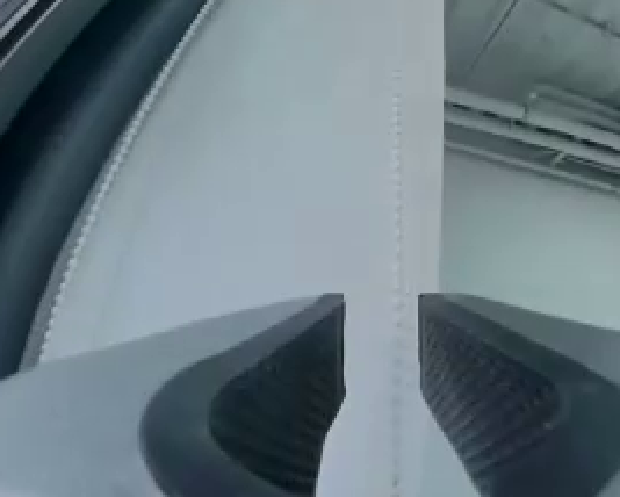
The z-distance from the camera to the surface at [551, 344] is 2.8 in.
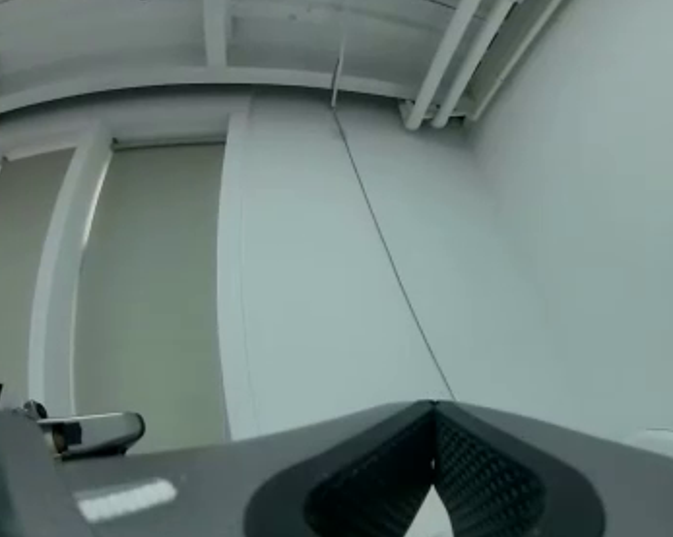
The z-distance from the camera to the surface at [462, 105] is 60.5 in.
